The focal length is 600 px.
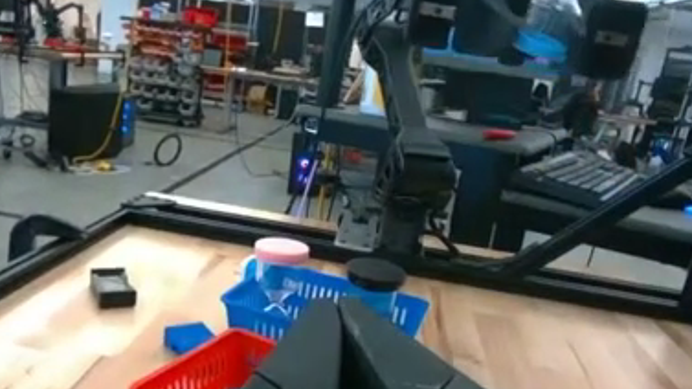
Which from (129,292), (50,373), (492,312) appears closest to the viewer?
(50,373)

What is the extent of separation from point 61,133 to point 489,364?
4.23m

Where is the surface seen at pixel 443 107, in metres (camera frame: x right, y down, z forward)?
(0.203, -0.186, 1.314)

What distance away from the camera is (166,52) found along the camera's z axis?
4.98 metres

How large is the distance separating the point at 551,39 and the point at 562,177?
67.0cm

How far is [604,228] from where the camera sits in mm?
738

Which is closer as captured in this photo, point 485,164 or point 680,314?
point 680,314

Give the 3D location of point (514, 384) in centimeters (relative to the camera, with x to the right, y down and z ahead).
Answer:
(14.4, 16.5, 52.6)

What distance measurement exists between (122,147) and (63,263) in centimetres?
433.0

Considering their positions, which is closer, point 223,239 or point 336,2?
point 223,239

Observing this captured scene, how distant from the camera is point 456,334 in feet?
1.99

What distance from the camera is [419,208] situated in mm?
753

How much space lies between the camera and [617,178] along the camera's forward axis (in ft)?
3.83

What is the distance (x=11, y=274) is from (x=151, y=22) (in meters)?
4.79

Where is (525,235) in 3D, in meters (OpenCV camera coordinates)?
(0.312, 0.074, 1.083)

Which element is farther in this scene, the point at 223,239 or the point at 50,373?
the point at 223,239

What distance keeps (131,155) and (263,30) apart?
153.2 cm

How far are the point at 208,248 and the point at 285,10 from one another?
4.56 m

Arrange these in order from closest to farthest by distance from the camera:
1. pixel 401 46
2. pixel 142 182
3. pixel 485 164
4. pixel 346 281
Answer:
1. pixel 346 281
2. pixel 401 46
3. pixel 485 164
4. pixel 142 182

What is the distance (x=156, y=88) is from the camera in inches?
198.25

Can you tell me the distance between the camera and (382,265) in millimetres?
469

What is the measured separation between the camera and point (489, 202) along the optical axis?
1.07m

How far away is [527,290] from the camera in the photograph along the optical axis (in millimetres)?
755
